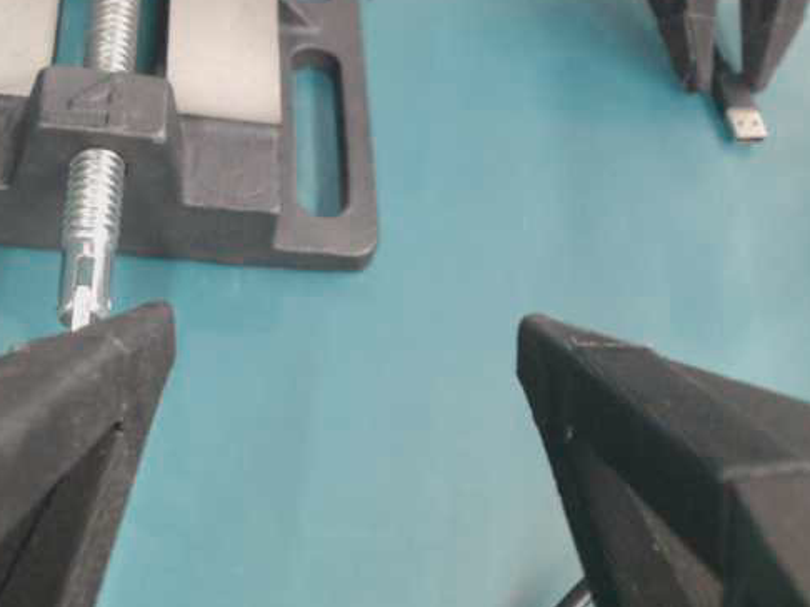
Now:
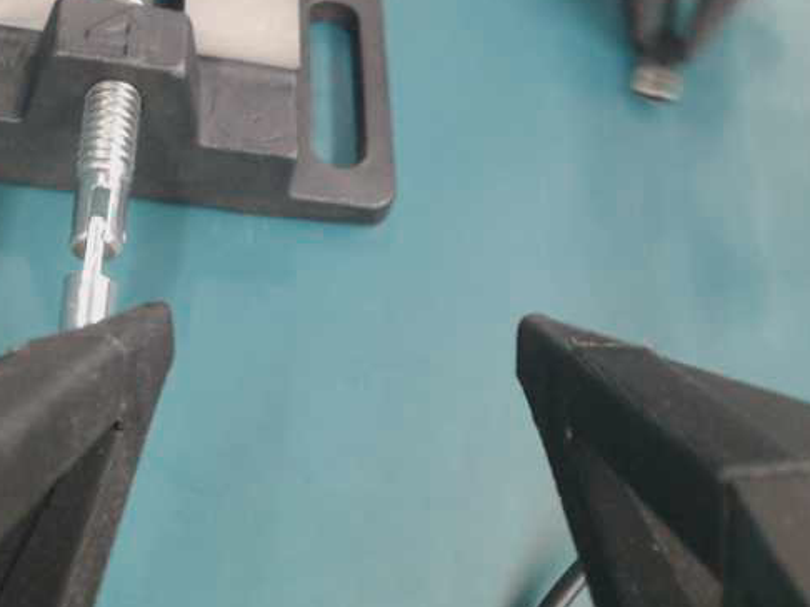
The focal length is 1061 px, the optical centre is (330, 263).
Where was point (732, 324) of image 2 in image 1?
[715, 357]
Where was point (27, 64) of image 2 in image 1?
[14, 130]
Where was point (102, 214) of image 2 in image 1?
[87, 283]
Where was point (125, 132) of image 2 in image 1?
[109, 200]
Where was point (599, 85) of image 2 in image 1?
[580, 122]
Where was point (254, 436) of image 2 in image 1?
[243, 488]
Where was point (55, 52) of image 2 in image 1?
[40, 123]
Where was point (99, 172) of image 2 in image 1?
[84, 241]
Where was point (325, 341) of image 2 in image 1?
[312, 390]
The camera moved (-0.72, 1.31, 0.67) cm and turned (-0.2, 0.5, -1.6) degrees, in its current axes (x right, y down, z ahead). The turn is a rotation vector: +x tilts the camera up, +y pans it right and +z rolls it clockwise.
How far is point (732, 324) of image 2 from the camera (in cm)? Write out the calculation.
Match in image 1: (715, 357)
Lens distortion: small
Without the rotation = (715, 357) rotated by (0.2, -0.5, 1.6) degrees = (702, 364)
Shift in y = 364 - 324 = 40 px
Pixels from centre = 364 - 263 = 101 px
Depth = (focal length * move down - pixels from centre * move ahead) / shift = (1061 * 1.31 - 101 * 0.67) / 40 = (1389.91 - 67.67) / 40 = 1322.24 / 40 = 33.1 cm
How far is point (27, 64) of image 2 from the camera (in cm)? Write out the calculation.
Match in image 1: (14, 130)
Lens distortion: small
Without the rotation = (14, 130) rotated by (0.2, -0.5, 1.6) degrees = (8, 117)
Shift in y = 117 - 64 = 53 px
Pixels from centre = 117 - 263 = -146 px
Depth = (focal length * move down - pixels from centre * move ahead) / shift = (1061 * 1.31 - (-146) * 0.67) / 53 = (1389.91 - (-97.82)) / 53 = 1487.73 / 53 = 28.1 cm
